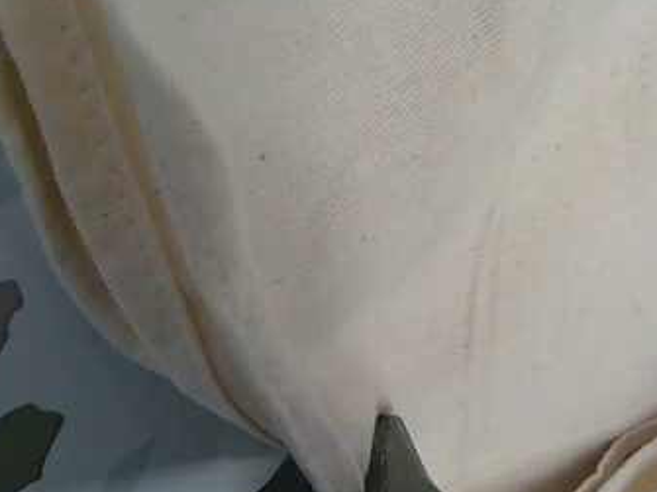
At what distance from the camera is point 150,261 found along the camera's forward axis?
4.11 inches

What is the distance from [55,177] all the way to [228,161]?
0.86 inches

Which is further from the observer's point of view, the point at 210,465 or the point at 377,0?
the point at 210,465

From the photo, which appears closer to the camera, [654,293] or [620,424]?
[654,293]

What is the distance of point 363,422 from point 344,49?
73 mm

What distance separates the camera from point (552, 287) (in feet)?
0.50

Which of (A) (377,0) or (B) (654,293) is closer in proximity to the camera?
(A) (377,0)

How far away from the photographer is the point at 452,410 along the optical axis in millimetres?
159

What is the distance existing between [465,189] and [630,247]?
0.174ft

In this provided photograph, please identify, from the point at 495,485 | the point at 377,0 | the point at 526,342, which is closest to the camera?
the point at 377,0

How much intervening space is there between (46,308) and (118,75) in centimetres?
3.5

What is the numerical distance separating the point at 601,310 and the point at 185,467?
9.4 cm

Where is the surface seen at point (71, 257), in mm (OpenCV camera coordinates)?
(-33, 2, 102)

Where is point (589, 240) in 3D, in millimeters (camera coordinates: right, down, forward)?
(53, -1, 150)

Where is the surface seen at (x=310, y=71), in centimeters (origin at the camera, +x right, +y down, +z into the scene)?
(-0.2, -2.3, 10.6)

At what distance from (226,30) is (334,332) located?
0.180ft

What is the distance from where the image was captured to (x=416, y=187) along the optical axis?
122 millimetres

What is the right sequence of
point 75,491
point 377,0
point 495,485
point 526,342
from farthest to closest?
point 495,485 → point 526,342 → point 75,491 → point 377,0

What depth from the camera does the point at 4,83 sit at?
0.09 metres

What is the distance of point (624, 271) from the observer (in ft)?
0.53

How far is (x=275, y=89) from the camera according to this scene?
4.12 inches

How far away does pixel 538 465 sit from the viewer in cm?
18.8

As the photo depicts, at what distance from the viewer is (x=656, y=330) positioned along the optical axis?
18.0 centimetres
